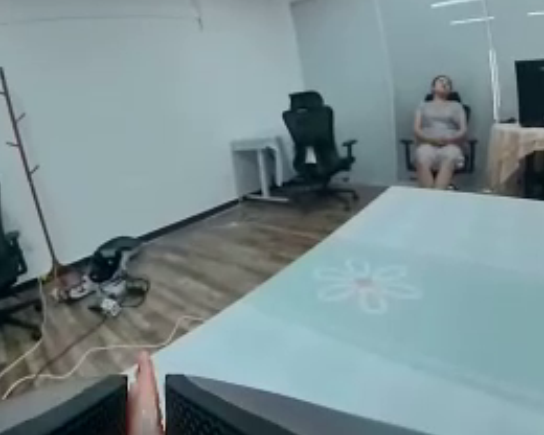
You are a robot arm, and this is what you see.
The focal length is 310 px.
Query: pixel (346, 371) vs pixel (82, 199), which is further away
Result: pixel (82, 199)
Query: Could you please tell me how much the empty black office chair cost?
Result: Sorry, the photo can't show that.
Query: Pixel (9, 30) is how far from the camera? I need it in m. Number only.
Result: 1.49
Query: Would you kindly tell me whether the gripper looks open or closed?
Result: It looks slightly open.
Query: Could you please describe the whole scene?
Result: This is an indoor room with pale walls and a wood-look floor, seen over a light-coloured table with a flower design on its surface. A person is leaning back in a chair against the far wall, near an empty black office chair. A tall stand, some cables and a few items on the floor are on the left.
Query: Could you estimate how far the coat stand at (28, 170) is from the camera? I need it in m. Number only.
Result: 1.63
